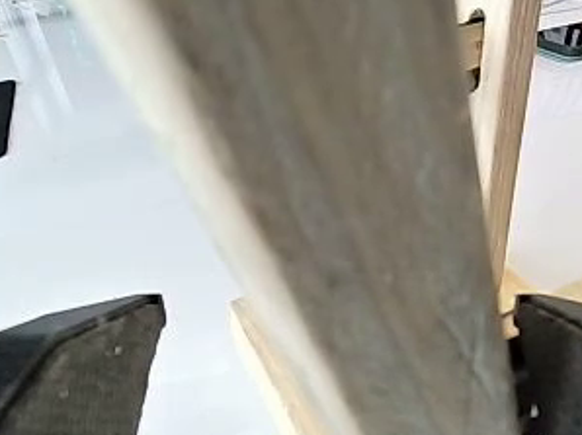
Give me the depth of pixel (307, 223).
0.058 m

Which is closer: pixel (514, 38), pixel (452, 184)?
Pixel (452, 184)

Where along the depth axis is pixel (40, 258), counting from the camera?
0.410 m

